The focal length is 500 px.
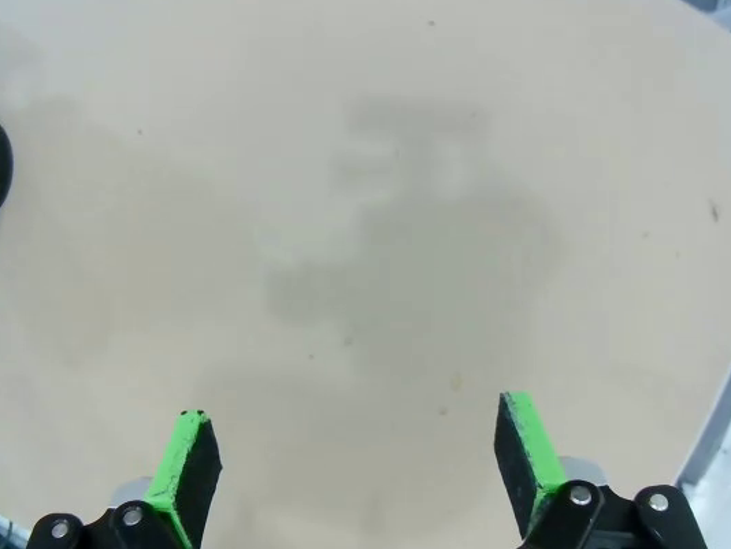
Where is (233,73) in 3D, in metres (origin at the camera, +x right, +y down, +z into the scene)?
(-0.082, -0.128, 0.288)

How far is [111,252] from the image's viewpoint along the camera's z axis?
12.17 inches

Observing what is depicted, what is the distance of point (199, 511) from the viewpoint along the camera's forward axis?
106 mm

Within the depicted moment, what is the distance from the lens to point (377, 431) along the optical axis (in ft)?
1.084

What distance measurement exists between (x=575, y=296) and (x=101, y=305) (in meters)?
0.327

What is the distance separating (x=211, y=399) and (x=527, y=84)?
29.8cm

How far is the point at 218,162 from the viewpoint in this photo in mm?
299

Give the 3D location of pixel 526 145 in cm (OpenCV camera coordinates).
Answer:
(10.2, -8.2, 29.6)

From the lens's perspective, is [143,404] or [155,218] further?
[143,404]

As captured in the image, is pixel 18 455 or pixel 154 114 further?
pixel 18 455

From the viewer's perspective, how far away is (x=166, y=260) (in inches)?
12.20

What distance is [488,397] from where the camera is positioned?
0.326m

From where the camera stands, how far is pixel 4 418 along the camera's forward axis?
335 mm

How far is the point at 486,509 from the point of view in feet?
1.127

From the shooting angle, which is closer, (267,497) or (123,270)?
(123,270)

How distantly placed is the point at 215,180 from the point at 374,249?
0.110 meters

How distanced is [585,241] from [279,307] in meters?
0.205

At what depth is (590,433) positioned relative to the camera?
1.088ft

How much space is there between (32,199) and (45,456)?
0.216 m

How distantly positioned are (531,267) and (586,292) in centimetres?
4.4

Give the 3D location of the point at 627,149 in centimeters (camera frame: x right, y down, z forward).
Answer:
(17.6, -8.5, 29.5)
